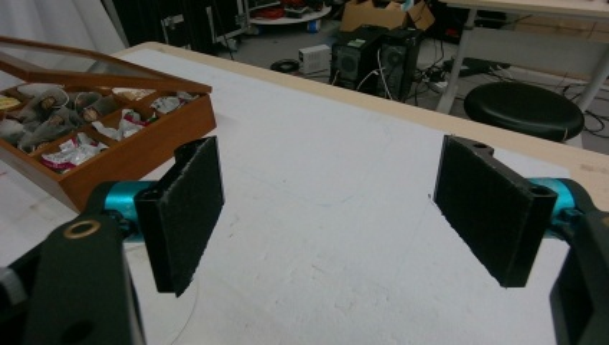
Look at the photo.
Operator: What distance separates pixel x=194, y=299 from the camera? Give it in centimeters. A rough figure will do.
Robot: 25 cm
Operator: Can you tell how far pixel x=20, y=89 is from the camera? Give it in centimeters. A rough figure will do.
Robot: 43 cm
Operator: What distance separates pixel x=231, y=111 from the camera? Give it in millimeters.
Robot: 471 mm
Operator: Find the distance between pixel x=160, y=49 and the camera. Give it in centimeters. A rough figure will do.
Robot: 73 cm
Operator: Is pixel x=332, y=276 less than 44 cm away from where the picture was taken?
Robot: Yes
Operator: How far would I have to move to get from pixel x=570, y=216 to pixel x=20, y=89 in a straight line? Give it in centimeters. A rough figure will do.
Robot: 59 cm
